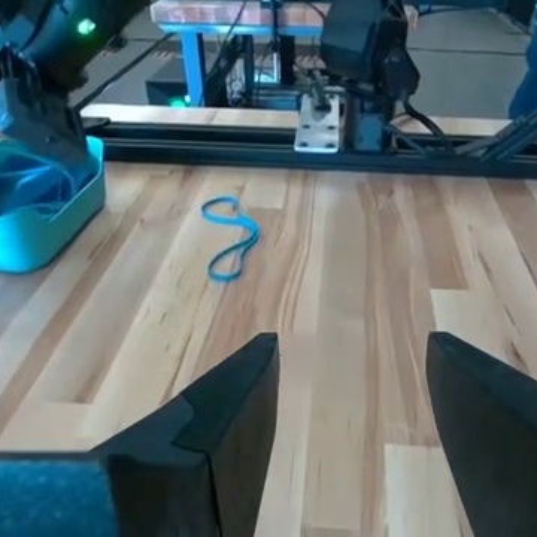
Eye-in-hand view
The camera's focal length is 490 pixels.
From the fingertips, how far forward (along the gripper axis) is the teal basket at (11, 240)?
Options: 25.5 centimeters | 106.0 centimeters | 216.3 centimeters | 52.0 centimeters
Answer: 25.5 centimeters
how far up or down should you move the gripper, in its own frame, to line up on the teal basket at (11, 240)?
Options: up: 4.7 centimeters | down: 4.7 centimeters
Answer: down: 4.7 centimeters
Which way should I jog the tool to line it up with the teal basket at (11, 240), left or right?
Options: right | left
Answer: left
